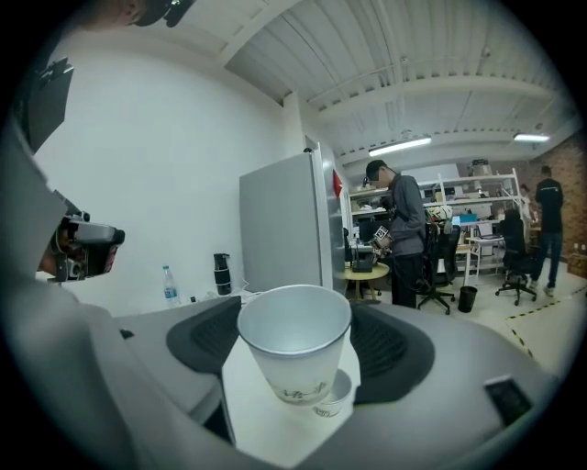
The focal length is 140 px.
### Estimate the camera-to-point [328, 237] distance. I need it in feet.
1.9

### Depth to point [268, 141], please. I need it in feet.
4.1

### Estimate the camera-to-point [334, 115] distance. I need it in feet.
5.5

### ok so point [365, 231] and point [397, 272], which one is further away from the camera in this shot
point [365, 231]

